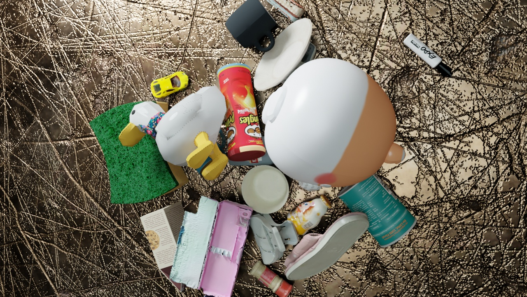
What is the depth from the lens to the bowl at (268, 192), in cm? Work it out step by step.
Edge pixels: (265, 165), (265, 213)
Actual size across the view ≈ 11.8 cm
Apparent size = 213 - 165 = 48 px
Focal length ≈ 380 px
Depth = focal length * actual size / apparent size = 380 * 11.8 / 48 = 93.4 cm
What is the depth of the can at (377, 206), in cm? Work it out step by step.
Edge pixels: (356, 183), (402, 237)
Actual size across the view ≈ 15.7 cm
Apparent size = sqrt((402 - 356)^2 + (237 - 183)^2) = 71 px
Depth = focal length * actual size / apparent size = 380 * 15.7 / 71 = 84.0 cm
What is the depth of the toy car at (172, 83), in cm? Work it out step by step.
Edge pixels: (151, 91), (188, 77)
Actual size across the view ≈ 10.3 cm
Apparent size = sqrt((188 - 151)^2 + (91 - 77)^2) = 40 px
Depth = focal length * actual size / apparent size = 380 * 10.3 / 40 = 97.9 cm
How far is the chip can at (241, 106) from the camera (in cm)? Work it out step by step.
Edge pixels: (235, 62), (247, 160)
Actual size across the view ≈ 22.8 cm
Apparent size = sqrt((247 - 235)^2 + (160 - 62)^2) = 99 px
Depth = focal length * actual size / apparent size = 380 * 22.8 / 99 = 87.5 cm
